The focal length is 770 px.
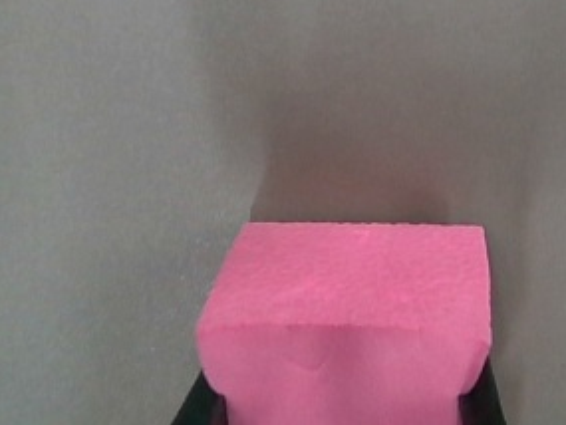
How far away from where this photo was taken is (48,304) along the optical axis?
0.211 m

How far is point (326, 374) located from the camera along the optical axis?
14.0cm

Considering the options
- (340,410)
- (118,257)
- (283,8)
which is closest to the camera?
(340,410)

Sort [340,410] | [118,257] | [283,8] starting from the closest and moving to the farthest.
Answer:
[340,410], [283,8], [118,257]

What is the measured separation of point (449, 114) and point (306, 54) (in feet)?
0.124

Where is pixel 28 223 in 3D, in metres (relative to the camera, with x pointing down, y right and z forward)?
(0.002, -0.063, 0.205)

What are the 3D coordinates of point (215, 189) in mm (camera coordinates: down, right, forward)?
(-6, -16, 197)

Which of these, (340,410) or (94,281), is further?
(94,281)

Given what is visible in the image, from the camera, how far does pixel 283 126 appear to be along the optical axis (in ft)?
0.624

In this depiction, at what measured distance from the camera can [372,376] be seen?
0.138 meters

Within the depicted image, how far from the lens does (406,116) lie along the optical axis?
0.610 ft

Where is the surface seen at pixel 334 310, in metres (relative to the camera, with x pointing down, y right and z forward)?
(0.017, 0.010, 0.142)

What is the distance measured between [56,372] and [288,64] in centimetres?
10.1

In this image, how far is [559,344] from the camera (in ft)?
0.663

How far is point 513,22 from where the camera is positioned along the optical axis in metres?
0.175

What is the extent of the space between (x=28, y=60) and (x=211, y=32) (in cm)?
4.5

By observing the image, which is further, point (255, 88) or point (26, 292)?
point (26, 292)

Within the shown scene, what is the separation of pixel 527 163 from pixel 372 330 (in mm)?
75

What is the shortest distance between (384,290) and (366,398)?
0.069 ft

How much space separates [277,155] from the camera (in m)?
0.193

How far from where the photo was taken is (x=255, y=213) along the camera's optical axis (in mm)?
198

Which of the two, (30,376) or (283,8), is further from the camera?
(30,376)
